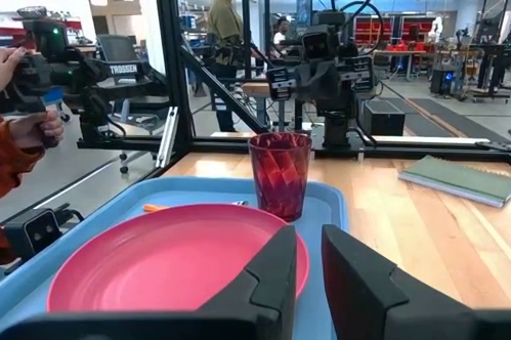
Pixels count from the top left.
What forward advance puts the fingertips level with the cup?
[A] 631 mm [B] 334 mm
B

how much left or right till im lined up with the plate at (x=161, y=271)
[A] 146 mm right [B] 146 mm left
B

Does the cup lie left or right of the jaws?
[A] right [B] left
B

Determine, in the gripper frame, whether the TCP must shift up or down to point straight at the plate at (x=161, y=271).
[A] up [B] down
B

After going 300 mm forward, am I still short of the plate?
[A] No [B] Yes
A

